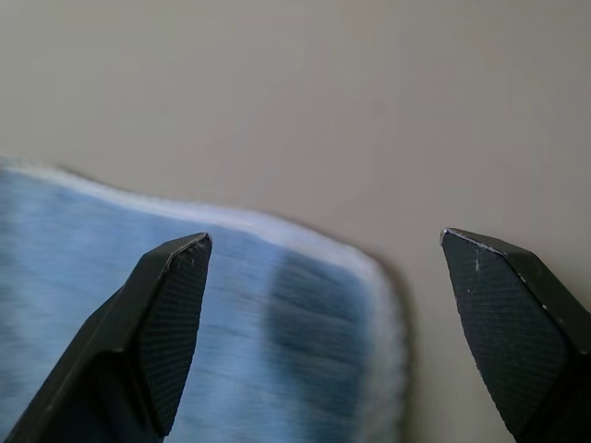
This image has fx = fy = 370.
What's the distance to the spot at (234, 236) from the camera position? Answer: approximately 5.1 inches
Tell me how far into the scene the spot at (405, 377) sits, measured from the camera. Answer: approximately 4.0 inches
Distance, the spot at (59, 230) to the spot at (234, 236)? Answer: approximately 3.2 inches
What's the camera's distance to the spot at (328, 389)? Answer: approximately 4.2 inches
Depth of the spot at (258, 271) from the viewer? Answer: approximately 4.9 inches
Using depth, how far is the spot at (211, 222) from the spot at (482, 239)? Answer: approximately 3.6 inches
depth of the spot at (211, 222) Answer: approximately 5.4 inches
